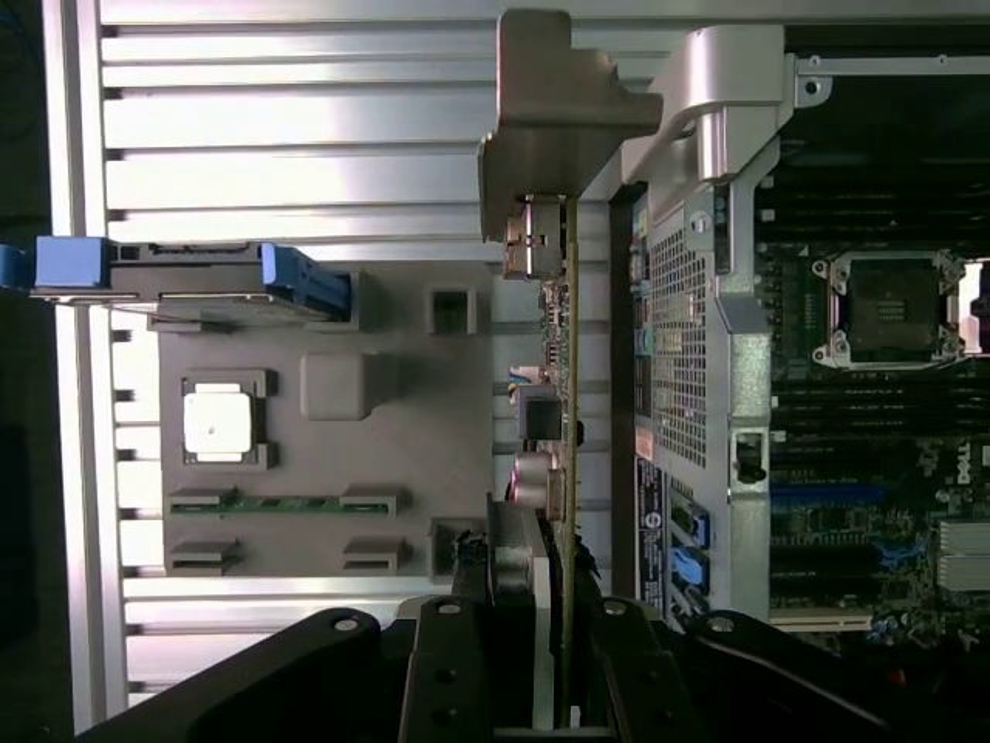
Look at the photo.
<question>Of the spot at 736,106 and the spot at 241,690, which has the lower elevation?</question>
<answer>The spot at 736,106 is lower.</answer>
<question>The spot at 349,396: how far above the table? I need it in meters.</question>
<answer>Its height is 0.141 metres.</answer>
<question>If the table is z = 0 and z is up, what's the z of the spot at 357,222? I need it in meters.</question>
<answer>It's 0.000 metres up.</answer>
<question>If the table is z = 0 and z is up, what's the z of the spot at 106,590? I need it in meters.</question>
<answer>It's 0.000 metres up.</answer>
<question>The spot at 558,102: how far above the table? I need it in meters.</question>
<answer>Its height is 0.300 metres.</answer>
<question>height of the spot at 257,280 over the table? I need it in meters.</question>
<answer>Its height is 0.152 metres.</answer>
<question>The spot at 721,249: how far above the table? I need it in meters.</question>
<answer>Its height is 0.139 metres.</answer>
